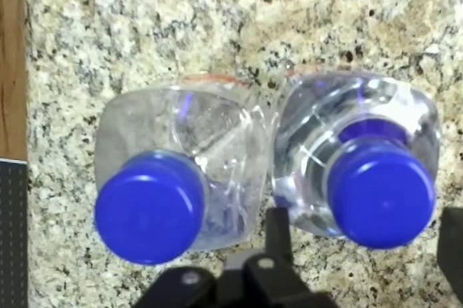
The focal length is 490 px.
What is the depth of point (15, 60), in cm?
113.3
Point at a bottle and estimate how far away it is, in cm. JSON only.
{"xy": [358, 128], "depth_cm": 15.7}
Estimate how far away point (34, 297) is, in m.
0.343
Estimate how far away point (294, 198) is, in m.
0.176
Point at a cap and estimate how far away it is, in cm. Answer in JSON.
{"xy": [148, 208], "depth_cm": 13.1}
